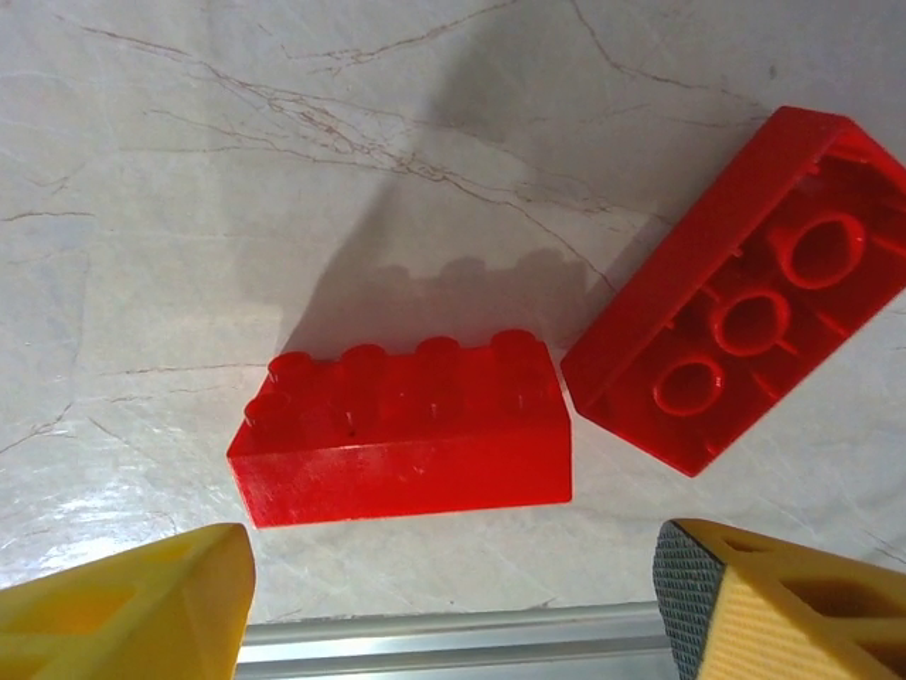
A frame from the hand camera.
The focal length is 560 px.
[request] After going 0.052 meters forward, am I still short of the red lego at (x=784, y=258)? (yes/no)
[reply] No.
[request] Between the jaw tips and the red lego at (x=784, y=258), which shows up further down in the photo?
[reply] The jaw tips.
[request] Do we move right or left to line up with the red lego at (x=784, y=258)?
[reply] right
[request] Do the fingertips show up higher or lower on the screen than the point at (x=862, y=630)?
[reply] Higher.
